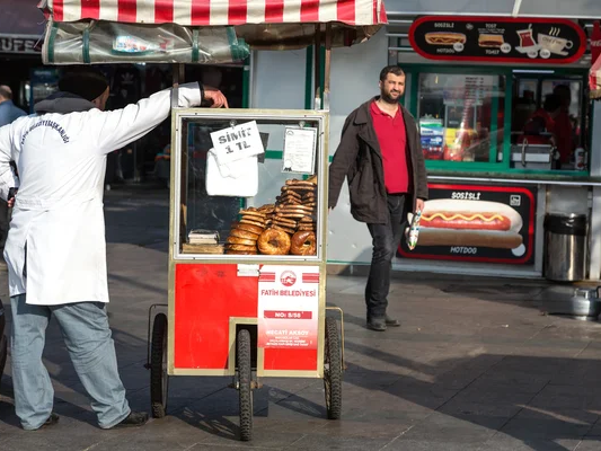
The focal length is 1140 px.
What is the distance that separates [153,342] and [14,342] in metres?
0.75

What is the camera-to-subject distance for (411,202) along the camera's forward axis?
29.5 ft

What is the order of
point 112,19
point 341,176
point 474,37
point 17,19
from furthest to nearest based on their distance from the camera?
point 17,19 > point 474,37 > point 341,176 > point 112,19

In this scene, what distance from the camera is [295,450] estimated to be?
5.76 metres

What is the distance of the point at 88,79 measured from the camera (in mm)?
6168

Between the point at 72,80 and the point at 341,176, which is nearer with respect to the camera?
the point at 72,80

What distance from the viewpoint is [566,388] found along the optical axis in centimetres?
719

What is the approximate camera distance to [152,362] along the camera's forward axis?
626 centimetres

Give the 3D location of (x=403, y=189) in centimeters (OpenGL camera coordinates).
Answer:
(80, 28, -895)

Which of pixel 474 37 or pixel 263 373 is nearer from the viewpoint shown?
pixel 263 373

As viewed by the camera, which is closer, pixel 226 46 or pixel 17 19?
pixel 226 46

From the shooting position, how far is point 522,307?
10378 mm

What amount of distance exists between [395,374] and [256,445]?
1.94m

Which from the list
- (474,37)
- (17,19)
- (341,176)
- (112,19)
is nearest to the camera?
(112,19)

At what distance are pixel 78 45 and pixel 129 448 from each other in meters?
2.07

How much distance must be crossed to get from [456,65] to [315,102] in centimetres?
578

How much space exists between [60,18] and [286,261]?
1.73 m

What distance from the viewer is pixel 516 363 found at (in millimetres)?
7926

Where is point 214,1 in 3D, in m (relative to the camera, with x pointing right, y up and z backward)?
(-0.45, 1.17, -5.95)

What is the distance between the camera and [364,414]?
6.54 meters

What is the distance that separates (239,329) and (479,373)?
210 centimetres

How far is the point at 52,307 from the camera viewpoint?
5.94 meters

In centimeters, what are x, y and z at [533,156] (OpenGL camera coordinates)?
(244, 72, -1191)
